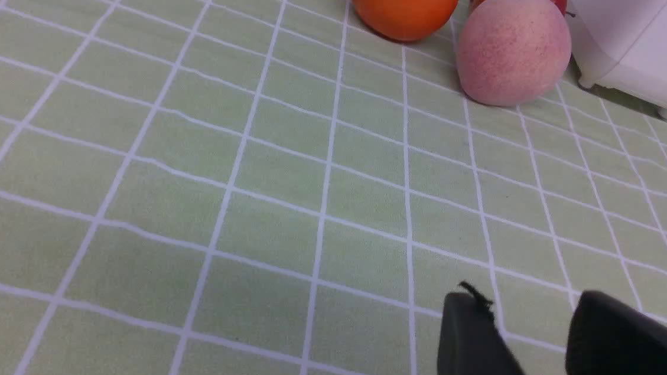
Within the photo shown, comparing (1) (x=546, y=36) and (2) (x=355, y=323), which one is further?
(1) (x=546, y=36)

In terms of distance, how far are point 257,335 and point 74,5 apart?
0.211m

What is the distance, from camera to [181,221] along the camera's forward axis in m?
0.224

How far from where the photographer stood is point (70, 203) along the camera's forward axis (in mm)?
210

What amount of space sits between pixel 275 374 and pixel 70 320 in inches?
2.92

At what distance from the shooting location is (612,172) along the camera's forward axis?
39.4 cm

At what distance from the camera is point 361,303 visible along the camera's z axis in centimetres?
23.2

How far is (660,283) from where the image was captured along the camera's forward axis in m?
0.325

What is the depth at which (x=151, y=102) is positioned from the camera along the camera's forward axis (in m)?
0.264

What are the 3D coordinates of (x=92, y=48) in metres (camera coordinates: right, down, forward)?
(-0.124, -0.071, 0.273)

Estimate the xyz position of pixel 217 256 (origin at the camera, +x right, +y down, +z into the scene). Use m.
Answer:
(-0.048, 0.029, 0.220)

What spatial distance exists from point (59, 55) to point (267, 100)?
0.349 feet

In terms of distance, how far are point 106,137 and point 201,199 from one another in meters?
0.051

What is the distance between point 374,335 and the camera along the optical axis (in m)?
0.224

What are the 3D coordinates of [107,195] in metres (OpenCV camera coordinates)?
(-0.094, 0.003, 0.219)

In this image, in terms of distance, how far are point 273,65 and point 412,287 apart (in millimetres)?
160

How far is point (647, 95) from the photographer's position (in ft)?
1.493

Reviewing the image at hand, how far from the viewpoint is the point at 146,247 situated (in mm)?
210

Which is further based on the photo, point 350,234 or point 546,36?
point 546,36

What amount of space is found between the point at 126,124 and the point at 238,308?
0.346 ft

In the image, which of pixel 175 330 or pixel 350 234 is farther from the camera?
pixel 350 234

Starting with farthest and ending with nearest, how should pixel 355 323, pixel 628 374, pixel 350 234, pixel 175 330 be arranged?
1. pixel 350 234
2. pixel 355 323
3. pixel 175 330
4. pixel 628 374

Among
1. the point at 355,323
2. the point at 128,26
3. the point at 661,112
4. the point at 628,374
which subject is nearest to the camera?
the point at 628,374
